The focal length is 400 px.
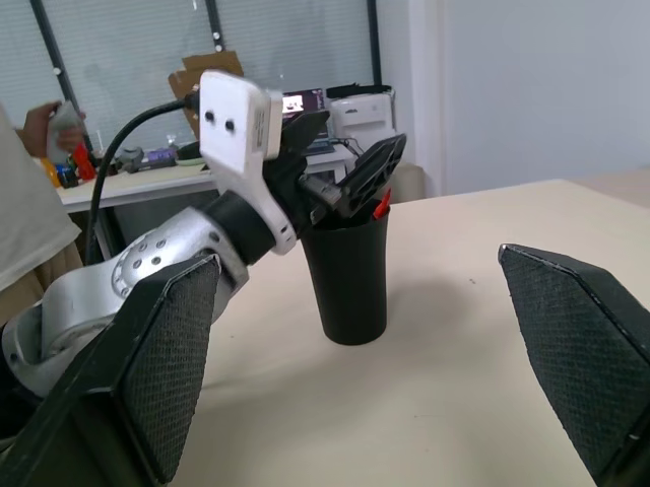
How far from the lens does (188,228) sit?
0.750 feet

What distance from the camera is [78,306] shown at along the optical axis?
21.9 cm

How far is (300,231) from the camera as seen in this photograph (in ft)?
0.87

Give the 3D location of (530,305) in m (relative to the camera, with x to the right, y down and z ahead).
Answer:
(0.047, 0.014, 0.088)

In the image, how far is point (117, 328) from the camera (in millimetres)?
65

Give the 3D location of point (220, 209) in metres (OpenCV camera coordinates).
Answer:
(-0.059, -0.020, 0.237)

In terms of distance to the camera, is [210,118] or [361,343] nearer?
[210,118]

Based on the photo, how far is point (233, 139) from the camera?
21.3cm

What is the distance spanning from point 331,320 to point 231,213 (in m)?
0.16

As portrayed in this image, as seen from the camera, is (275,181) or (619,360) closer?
(619,360)

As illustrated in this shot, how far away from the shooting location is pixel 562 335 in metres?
0.08

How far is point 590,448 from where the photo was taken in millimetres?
68

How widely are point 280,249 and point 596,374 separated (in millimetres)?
204

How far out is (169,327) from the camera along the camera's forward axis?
7.0 centimetres

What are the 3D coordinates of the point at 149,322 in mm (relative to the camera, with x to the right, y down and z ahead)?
(-28, 13, 66)

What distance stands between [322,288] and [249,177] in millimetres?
144

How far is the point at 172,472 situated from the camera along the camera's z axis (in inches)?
2.71

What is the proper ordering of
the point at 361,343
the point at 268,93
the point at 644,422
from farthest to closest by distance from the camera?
the point at 361,343, the point at 268,93, the point at 644,422

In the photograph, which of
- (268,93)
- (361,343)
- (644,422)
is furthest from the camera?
(361,343)

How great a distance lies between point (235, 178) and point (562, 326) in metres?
0.18

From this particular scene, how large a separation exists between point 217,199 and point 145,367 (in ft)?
0.64

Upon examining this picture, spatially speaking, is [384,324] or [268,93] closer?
[268,93]

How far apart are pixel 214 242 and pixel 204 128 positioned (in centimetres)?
6.5
